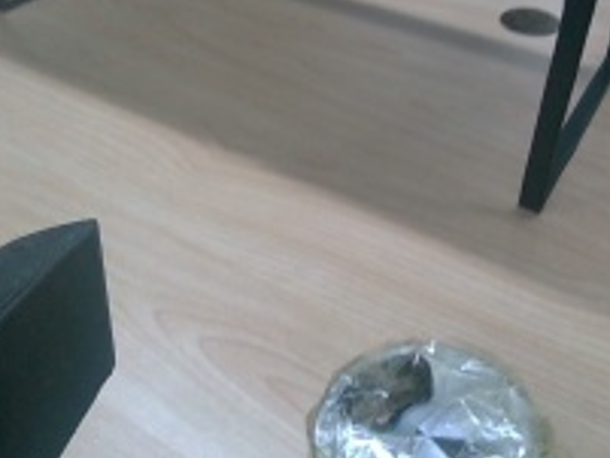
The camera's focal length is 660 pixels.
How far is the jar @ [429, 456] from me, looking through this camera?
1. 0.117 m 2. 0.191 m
2
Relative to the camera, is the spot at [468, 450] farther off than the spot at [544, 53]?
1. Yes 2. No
2
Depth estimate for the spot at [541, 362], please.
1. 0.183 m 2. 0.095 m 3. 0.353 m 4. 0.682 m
3
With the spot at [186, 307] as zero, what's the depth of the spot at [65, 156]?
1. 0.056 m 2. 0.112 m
2
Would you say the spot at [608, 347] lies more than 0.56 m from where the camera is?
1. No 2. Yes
1
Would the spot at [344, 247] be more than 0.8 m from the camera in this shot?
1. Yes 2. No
2
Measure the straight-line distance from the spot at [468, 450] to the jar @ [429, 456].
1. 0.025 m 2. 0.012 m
2
